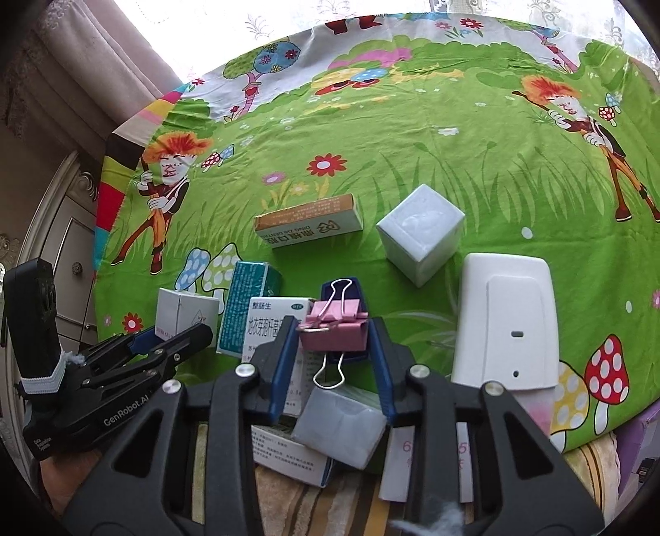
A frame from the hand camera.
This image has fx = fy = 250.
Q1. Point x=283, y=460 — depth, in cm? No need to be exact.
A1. Roughly 11 cm from the viewpoint.

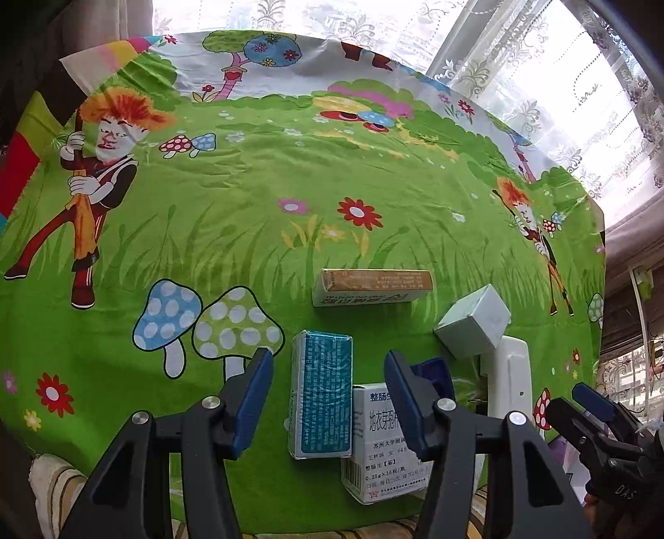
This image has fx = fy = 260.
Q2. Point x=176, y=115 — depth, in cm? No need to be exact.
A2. Roughly 22 cm from the viewpoint.

